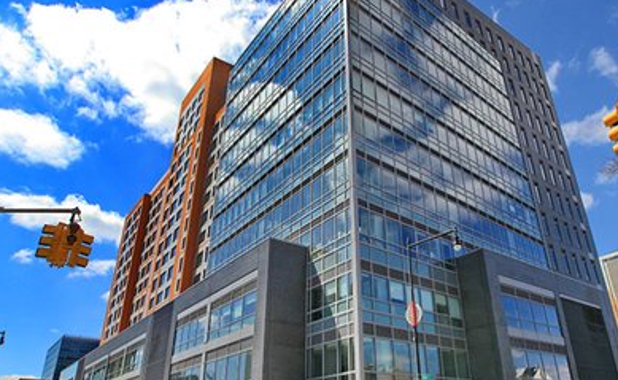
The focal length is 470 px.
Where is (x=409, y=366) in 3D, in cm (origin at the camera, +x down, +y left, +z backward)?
(1035, -588, -2667)

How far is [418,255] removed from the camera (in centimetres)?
3146

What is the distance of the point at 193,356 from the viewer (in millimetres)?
37225

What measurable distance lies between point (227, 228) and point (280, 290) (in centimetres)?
1625

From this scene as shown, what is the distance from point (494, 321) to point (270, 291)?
14.8 m

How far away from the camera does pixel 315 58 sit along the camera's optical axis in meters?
38.8

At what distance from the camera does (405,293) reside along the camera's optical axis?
29.1 m

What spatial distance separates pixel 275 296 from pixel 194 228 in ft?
104

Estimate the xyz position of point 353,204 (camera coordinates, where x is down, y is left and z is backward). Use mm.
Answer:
(908, -2787, -29093)

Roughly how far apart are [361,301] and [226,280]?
42.4 feet

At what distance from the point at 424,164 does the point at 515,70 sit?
29.8 metres

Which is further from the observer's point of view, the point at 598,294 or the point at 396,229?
the point at 598,294

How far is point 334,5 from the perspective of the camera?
1525 inches

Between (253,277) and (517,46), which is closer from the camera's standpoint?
(253,277)

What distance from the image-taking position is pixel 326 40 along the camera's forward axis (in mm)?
37921

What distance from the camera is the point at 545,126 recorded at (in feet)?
184

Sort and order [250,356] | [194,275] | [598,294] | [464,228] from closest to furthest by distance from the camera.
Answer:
[250,356] → [464,228] → [598,294] → [194,275]

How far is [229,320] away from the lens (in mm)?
33469

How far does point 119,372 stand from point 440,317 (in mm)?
40896

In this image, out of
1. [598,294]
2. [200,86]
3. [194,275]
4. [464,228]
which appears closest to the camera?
[464,228]

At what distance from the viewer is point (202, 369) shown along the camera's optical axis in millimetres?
34862

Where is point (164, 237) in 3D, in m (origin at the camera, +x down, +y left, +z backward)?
(7.02, 20.98, -69.18)
